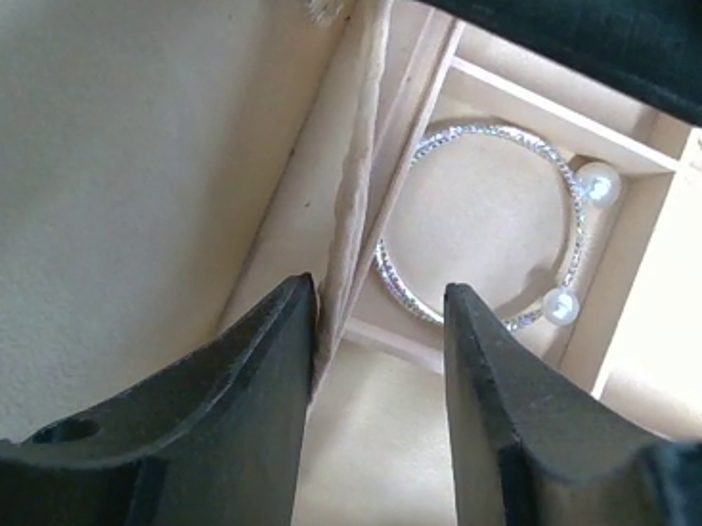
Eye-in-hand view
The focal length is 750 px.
What's the distance to pixel x=393, y=523 from the camera position, in mm? No need to be exact. 246 mm.
how far away is pixel x=565, y=421 from the camera in this shot
I need it in mm. No need to be exact. 80 mm.
What's the distance from my viewpoint to pixel x=486, y=456, in mm? No need to be exact. 75 mm.
